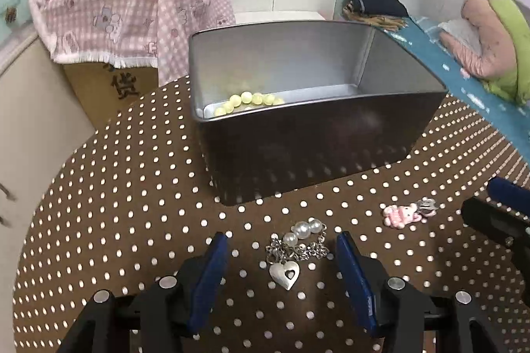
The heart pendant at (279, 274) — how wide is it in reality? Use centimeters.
1.4 cm.
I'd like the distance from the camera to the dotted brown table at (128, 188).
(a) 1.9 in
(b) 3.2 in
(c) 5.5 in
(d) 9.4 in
c
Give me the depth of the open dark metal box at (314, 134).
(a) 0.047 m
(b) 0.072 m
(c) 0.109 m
c
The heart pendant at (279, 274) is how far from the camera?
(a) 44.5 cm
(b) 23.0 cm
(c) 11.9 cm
c
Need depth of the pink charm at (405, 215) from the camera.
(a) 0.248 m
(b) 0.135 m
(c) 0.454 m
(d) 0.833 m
b
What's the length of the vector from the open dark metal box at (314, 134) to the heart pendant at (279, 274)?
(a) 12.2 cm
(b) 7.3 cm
b
